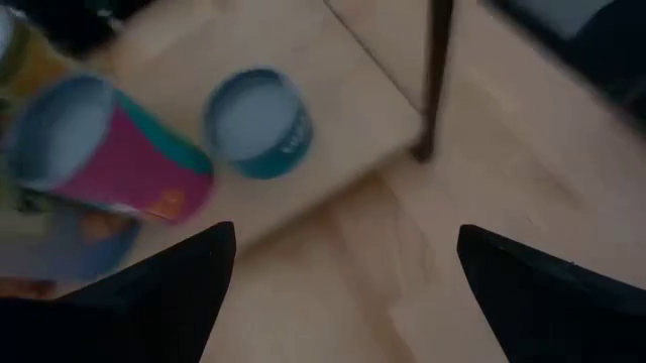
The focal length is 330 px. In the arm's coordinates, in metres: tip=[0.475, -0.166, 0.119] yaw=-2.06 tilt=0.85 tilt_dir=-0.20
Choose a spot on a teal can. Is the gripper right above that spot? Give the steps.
Teal can: at (258, 120)
Spot straight below the gripper: (398, 288)
Error right in the image ≈ -0.061 m
Error up in the image ≈ 0.087 m
Image right, in the arm's axes = (cos(yaw), sin(yaw)) = (cos(-2.06), sin(-2.06)) = (-0.470, -0.883)
Image up, in the arm's axes = (-sin(yaw), cos(yaw)) = (0.883, -0.470)
Move = error right × image right + error up × image up = -0.061 × (-0.470, -0.883) + 0.087 × (0.883, -0.470) = (0.105, 0.013) m
New position = tip + move = (0.475, -0.166) + (0.105, 0.013) = (0.580, -0.153) m
Distance to move = √(0.105² + 0.013²) = 0.106 m
Lined up (within 0.02 m)? 0.106 ≥ 0.02, so no
